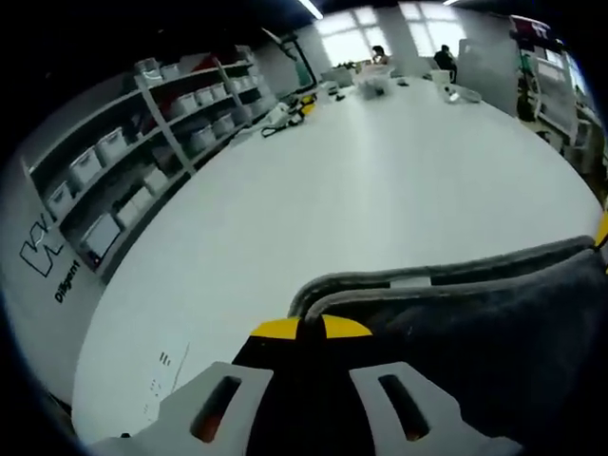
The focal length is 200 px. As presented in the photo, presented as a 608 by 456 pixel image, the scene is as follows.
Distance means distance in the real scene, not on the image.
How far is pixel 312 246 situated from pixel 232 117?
3482 millimetres

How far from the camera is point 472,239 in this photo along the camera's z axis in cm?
13.0

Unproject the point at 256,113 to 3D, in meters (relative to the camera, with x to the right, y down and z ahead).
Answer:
(-0.956, -2.161, 3.313)

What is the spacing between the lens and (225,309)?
7.22 inches

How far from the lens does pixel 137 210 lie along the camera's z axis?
4.863 ft

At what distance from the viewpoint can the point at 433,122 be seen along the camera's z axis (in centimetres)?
31.6

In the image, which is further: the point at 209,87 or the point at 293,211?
the point at 209,87

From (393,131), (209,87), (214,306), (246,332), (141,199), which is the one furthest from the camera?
(209,87)

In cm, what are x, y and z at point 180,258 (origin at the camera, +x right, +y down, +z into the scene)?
(-21.9, 5.4, 29.9)

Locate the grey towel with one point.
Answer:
(475, 323)

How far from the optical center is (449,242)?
0.140 m

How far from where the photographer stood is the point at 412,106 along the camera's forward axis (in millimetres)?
426

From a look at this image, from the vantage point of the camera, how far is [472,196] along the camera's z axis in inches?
6.28

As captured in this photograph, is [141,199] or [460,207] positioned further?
[141,199]

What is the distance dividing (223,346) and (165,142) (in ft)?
9.658

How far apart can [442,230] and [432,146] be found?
0.179 meters

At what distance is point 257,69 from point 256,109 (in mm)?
1181

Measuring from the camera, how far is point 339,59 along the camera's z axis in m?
3.687
